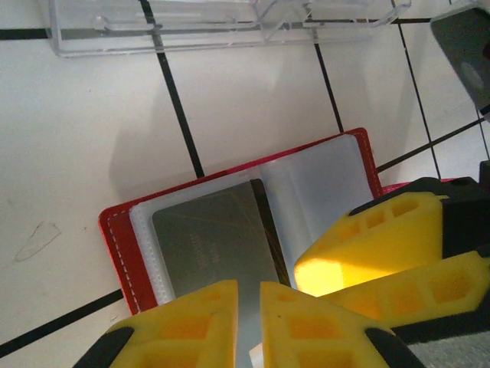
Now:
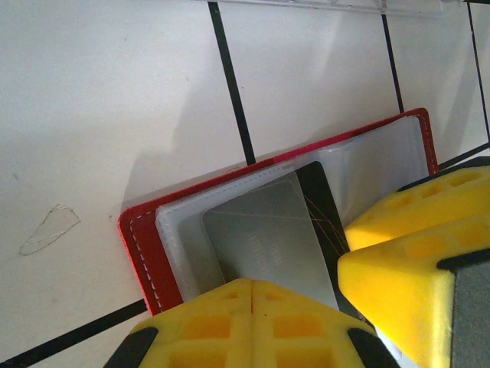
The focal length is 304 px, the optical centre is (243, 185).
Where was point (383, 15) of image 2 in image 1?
[316, 44]
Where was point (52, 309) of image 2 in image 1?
[42, 301]
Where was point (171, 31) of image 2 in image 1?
[128, 80]
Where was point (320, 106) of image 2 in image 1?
[261, 126]
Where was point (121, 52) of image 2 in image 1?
[87, 101]
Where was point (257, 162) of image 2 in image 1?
[206, 175]
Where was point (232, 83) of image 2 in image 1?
[181, 115]
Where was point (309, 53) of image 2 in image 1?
[249, 84]
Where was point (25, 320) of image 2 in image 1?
[21, 310]
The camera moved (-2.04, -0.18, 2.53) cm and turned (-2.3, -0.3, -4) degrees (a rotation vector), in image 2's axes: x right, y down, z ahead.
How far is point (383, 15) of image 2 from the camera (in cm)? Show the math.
Match in image 1: (316, 44)
Lens distortion: small
Corrected for the turn = (316, 44) rotated by (2.3, 0.3, 4) degrees = (329, 34)
Parallax in x = 329 - 383 = -54 px
Pixels from centre = 329 - 243 = 86 px
Depth = (focal length × move right - pixels from centre × move ahead) / parallax = (304 × (-2.04) - 86 × 2.53) / (-54) = (-620.16 - 217.58) / (-54) = -837.74 / (-54) = 15.5 cm
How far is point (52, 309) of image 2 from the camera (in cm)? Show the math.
Match in image 1: (42, 301)
Lens distortion: small
Corrected for the turn = (42, 301) rotated by (2.3, 0.3, 4) degrees = (40, 273)
Parallax in y = 273 - 309 = -36 px
Pixels from centre = 273 - 185 = 88 px
Depth = (focal length × move down - pixels from centre × move ahead) / parallax = (304 × (-0.18) - 88 × 2.53) / (-36) = (-54.72 - 222.64) / (-36) = -277.36 / (-36) = 7.7 cm
